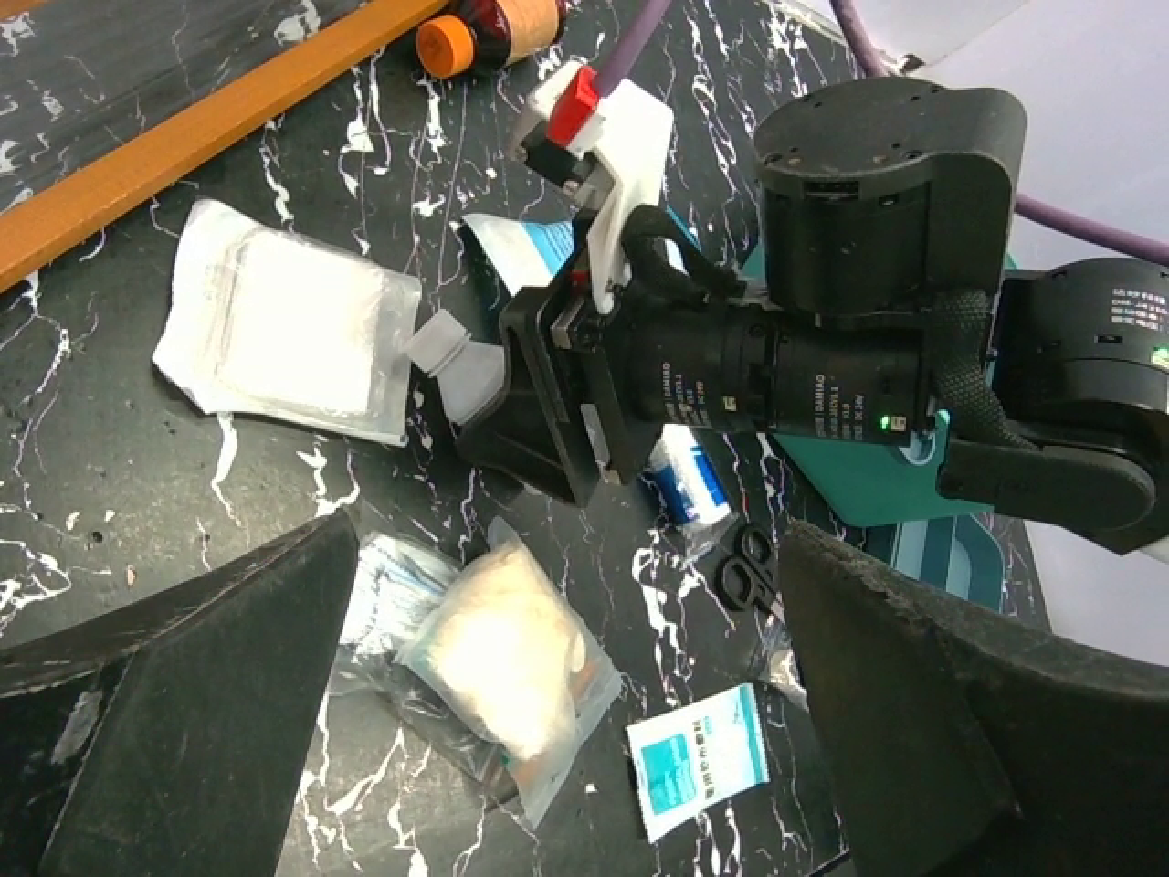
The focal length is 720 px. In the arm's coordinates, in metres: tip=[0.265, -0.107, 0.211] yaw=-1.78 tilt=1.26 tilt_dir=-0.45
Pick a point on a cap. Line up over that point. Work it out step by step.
Cap: at (444, 37)
Where the gripper would land: (285, 600)
Offset right in the image ≈ 0.035 m
Offset up in the image ≈ 0.295 m
Image right, in the arm's axes = (cos(yaw), sin(yaw)) = (cos(-1.78), sin(-1.78)) = (-0.208, -0.978)
Image up, in the arm's axes = (-sin(yaw), cos(yaw)) = (0.978, -0.208)
Move = offset right × image right + offset up × image up = 0.035 × (-0.208, -0.978) + 0.295 × (0.978, -0.208) = (0.281, -0.096) m
Target = tip + move = (0.265, -0.107) + (0.281, -0.096) = (0.546, -0.203) m
Length of the move = √(0.281² + (-0.096)²) = 0.297 m
Lined up to begin with (within 0.02 m)? 0.297 ≥ 0.02, so no
